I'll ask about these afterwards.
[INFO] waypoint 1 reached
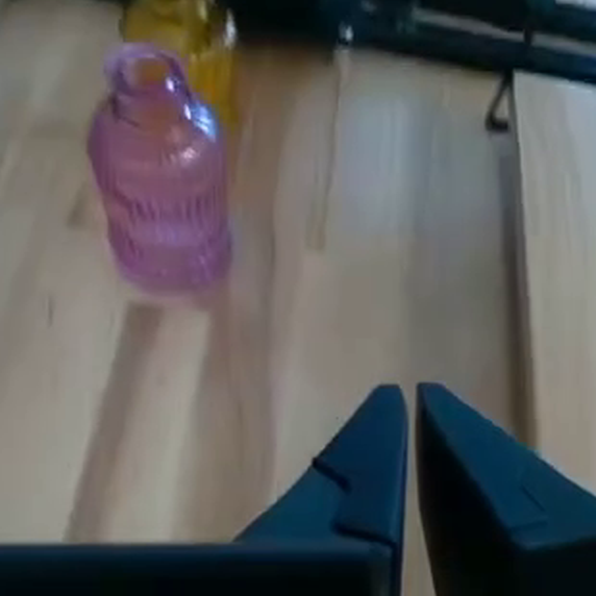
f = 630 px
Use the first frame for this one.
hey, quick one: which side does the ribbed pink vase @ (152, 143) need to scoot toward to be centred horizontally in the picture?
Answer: right
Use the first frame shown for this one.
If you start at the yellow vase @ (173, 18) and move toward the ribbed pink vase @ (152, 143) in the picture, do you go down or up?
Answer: down
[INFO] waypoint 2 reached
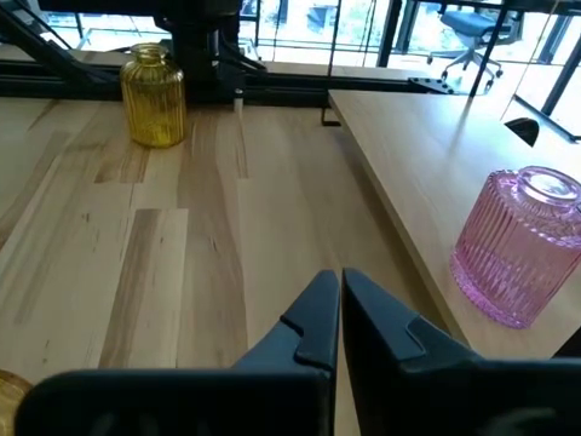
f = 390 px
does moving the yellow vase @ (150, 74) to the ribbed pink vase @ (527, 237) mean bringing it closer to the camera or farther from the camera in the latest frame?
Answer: closer
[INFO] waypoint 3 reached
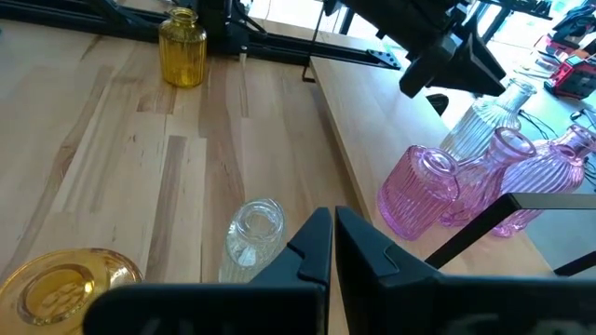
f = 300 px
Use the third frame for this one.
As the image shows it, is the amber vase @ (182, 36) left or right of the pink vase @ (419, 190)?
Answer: left
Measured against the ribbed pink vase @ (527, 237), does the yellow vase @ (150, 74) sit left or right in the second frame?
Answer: left
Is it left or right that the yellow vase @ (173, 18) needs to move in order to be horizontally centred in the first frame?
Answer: right
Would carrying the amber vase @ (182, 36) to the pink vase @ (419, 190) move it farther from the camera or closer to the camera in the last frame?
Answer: closer
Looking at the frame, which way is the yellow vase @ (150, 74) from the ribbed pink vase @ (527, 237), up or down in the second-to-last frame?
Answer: up
